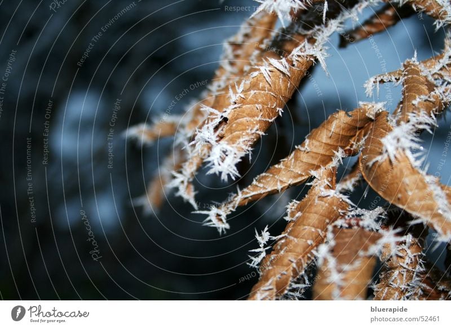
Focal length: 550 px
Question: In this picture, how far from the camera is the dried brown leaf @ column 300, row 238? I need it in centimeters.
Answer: 18.1

